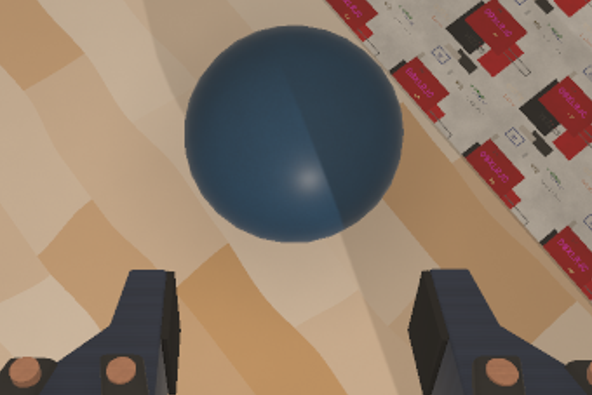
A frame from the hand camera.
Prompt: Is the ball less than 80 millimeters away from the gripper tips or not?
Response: Yes.

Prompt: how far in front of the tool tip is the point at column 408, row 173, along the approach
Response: Around 105 millimeters.

